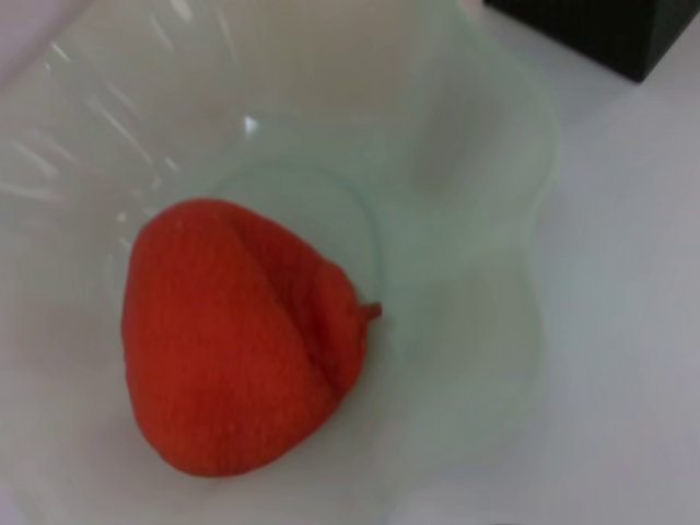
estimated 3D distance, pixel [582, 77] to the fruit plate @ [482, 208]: 77 mm.
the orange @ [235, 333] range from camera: 189 mm.
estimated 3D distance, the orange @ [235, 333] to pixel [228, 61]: 125 mm.
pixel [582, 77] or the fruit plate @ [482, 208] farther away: Pixel [582, 77].
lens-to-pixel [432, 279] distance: 233 mm.
